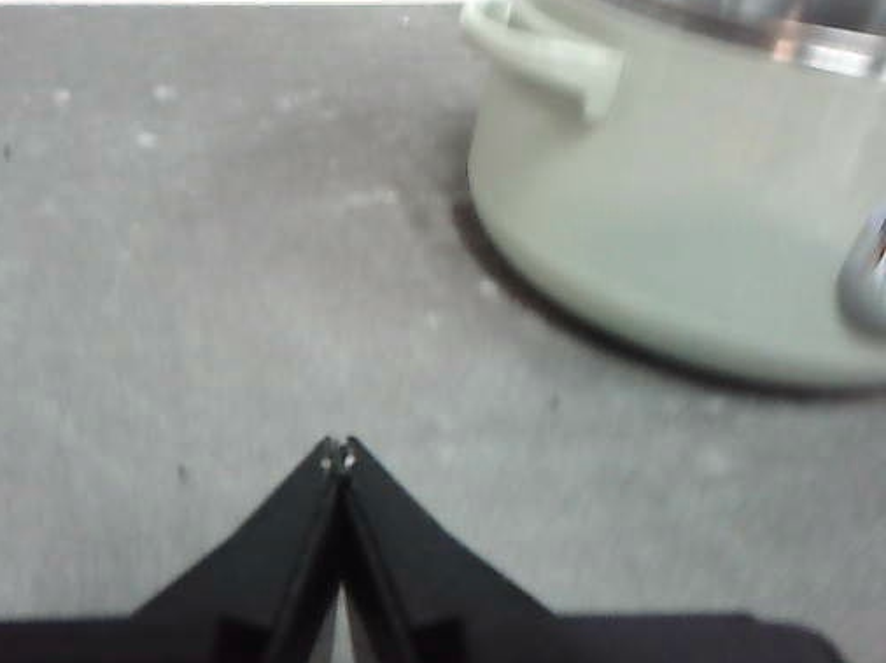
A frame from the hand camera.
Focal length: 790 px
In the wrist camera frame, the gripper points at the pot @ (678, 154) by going up.
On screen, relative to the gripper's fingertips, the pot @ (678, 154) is higher.
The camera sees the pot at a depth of 0.28 m.
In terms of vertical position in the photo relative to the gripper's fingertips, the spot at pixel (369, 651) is further down.
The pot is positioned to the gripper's right.
